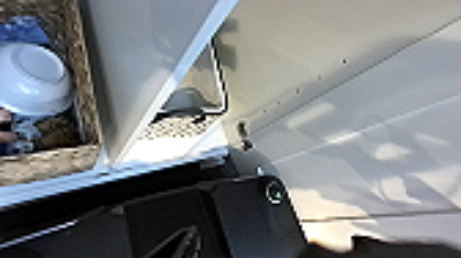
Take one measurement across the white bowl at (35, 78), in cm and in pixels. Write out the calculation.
Physical span ≈ 15.6 cm
Edge pixels: (35, 45), (35, 116)
Apparent span = 116 - 45 = 71 px
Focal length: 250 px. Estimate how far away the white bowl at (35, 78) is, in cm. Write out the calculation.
Depth = focal length × physical span / apparent span = 250 × 15.6 / 71 = 54.9 cm
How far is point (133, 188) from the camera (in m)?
0.737
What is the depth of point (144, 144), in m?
0.712
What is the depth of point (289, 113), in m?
0.650
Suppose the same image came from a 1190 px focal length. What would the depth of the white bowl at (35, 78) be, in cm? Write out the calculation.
Depth = focal length × physical span / apparent span = 1190 × 15.6 / 71 = 261.5 cm
